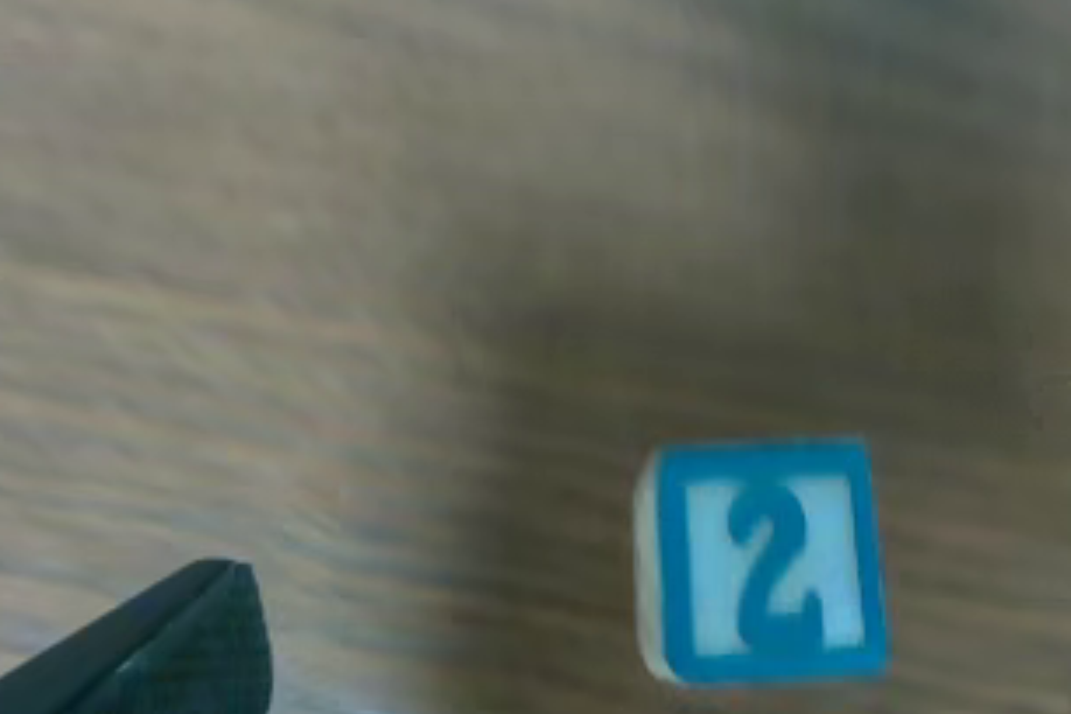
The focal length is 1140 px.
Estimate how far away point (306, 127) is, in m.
0.200
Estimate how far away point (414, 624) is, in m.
0.173
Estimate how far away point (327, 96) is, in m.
0.203
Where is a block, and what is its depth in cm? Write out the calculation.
Location: (757, 512)
Endpoints: (754, 446), (765, 684)
Size in pixels = sqrt((765 - 754)^2 + (684 - 446)^2) = 238 px
Physical size ≈ 3.1 cm
Depth = focal length * physical size / size in pixels = 1140 * 3.1 / 238 = 14.8 cm
